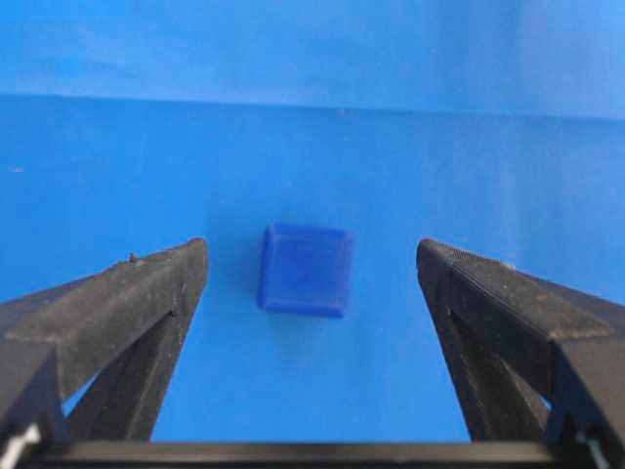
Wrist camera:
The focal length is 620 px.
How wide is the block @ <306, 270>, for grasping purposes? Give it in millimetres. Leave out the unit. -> 39
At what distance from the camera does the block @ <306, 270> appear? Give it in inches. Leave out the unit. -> 10.4
